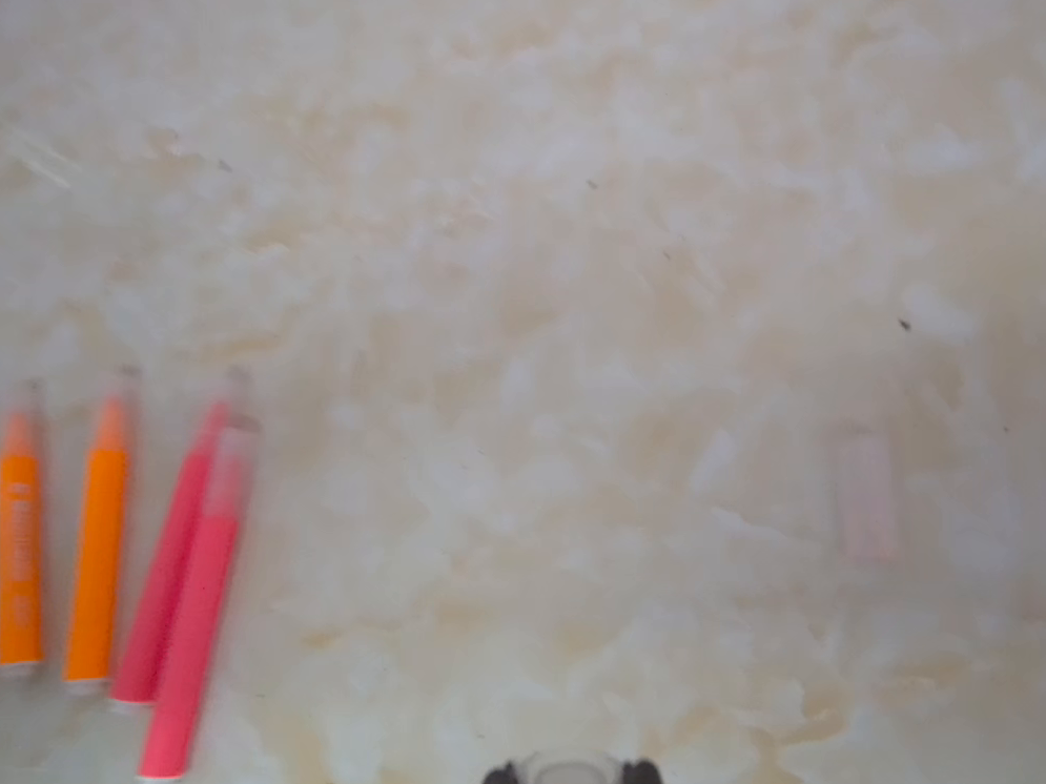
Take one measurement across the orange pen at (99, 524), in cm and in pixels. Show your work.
Real span ≈ 13.4 cm
Edge pixels: (85, 689), (113, 381)
Span in the image = √((113 − 85)² + (689 − 381)²) = 309 px
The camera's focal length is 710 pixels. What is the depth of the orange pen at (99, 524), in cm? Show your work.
Depth = focal length × real span ÷ span in the image = 710 × 13.4 ÷ 309 = 30.8 cm
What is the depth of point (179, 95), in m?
0.392
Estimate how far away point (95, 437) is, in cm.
32.7
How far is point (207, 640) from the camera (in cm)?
28.4
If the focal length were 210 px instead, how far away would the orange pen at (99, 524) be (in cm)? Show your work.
Depth = focal length × real span ÷ span in the image = 210 × 13.4 ÷ 309 = 9.1 cm
